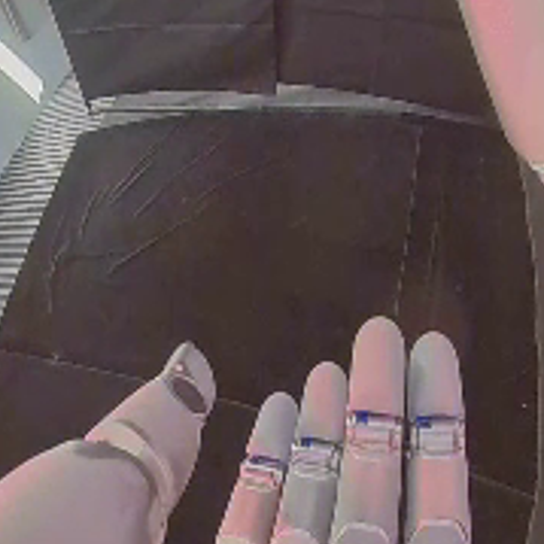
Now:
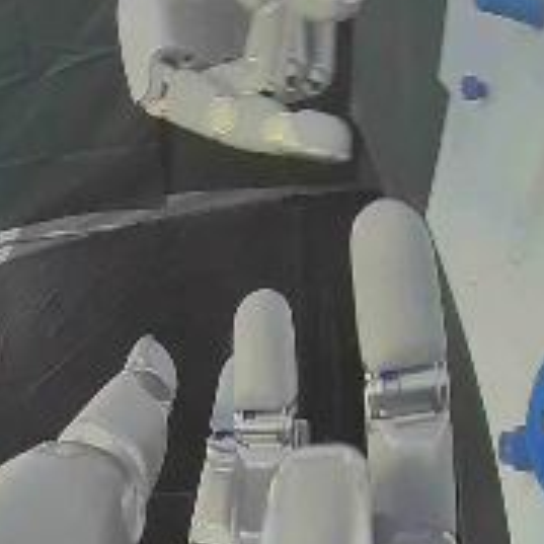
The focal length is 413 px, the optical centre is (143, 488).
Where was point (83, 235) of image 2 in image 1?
[181, 113]
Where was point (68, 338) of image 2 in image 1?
[156, 219]
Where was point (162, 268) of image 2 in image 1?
[262, 162]
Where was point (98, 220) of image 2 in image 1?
[199, 99]
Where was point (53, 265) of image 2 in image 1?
[147, 140]
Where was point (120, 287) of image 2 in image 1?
[215, 174]
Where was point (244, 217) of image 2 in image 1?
[357, 124]
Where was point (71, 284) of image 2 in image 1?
[165, 162]
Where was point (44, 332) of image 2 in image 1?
[131, 209]
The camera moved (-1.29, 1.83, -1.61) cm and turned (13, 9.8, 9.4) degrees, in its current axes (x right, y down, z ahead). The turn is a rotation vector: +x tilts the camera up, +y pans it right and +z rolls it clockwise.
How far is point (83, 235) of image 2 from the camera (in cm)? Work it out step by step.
Same point in image 1: (181, 113)
Lens distortion: too large to triangulate
Depth ≈ 134.7 cm
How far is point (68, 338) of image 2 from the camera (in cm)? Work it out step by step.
Same point in image 1: (156, 219)
Lens distortion: too large to triangulate
Depth ≈ 113.2 cm
